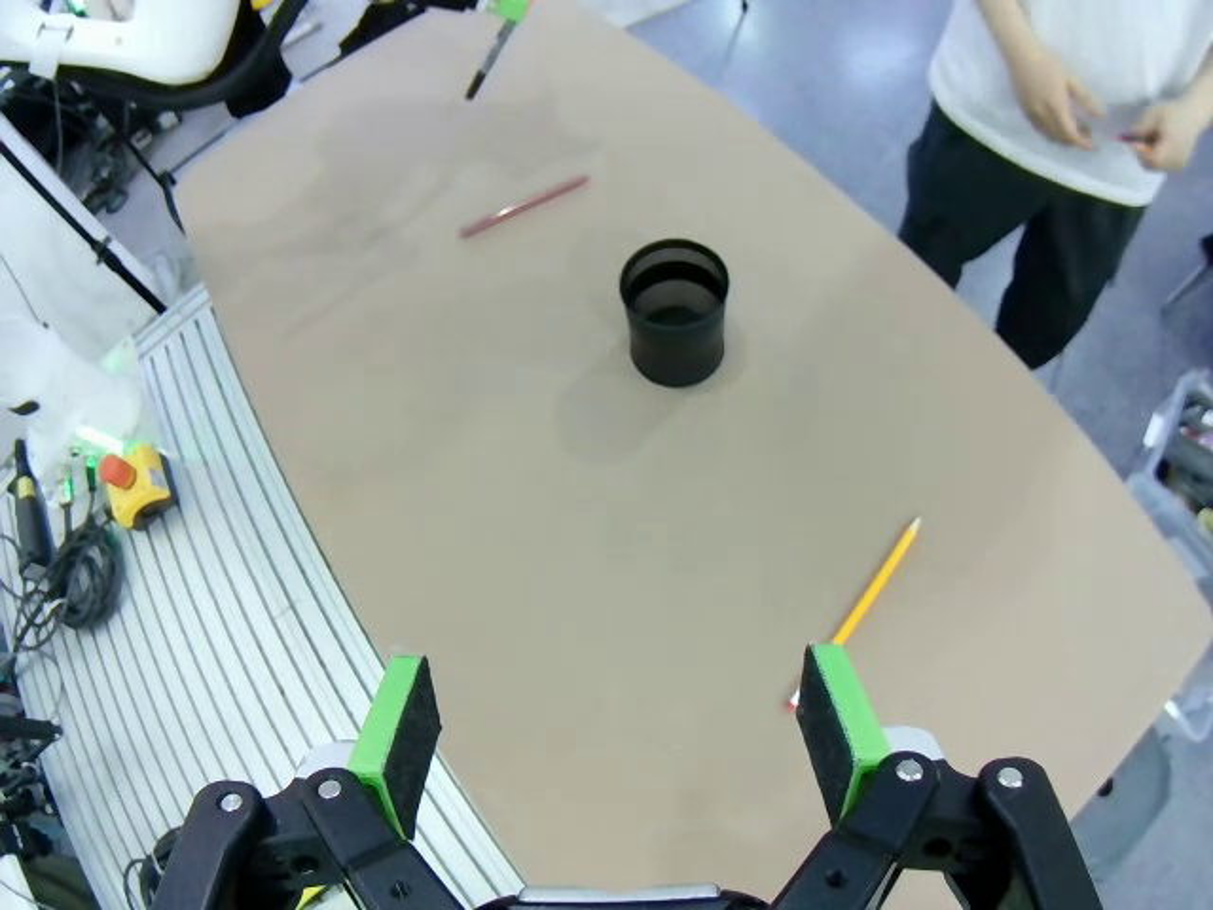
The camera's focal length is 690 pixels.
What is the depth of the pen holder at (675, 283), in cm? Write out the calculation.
Actual size ≈ 12.0 cm
Edge pixels: (674, 239), (674, 385)
Size in the image = 385 − 239 = 146 px
Distance from the camera = focal length × actual size ÷ size in the image = 690 × 12.0 ÷ 146 = 56.7 cm
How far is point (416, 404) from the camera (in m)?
0.604
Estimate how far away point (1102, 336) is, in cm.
152.9
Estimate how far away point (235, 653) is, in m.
0.686
